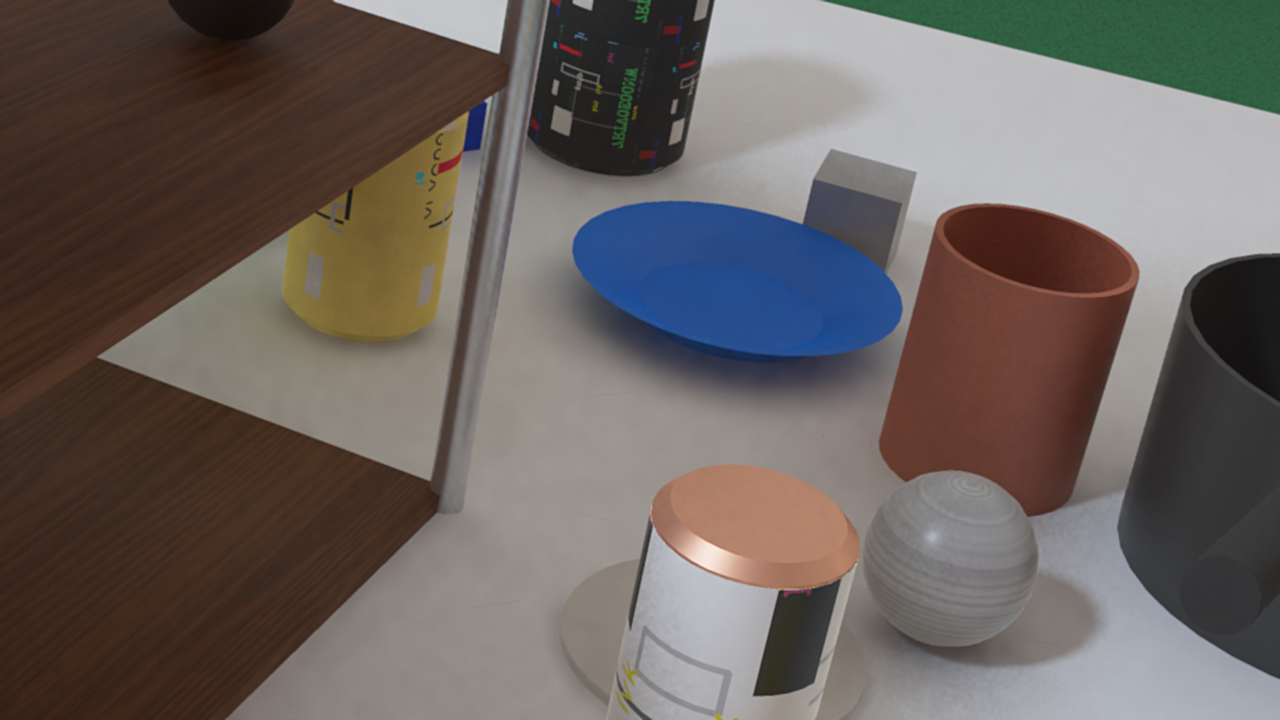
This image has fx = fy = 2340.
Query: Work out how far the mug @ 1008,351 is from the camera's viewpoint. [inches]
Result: 33.2
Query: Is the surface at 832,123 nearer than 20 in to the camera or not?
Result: No.
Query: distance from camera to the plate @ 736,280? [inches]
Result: 39.6
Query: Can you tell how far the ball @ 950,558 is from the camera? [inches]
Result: 29.7
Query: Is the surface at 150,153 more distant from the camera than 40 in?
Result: No.
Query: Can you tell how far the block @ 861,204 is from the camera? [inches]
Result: 40.4
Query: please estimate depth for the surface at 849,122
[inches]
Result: 47.6
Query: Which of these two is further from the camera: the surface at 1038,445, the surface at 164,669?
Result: surface at 1038,445
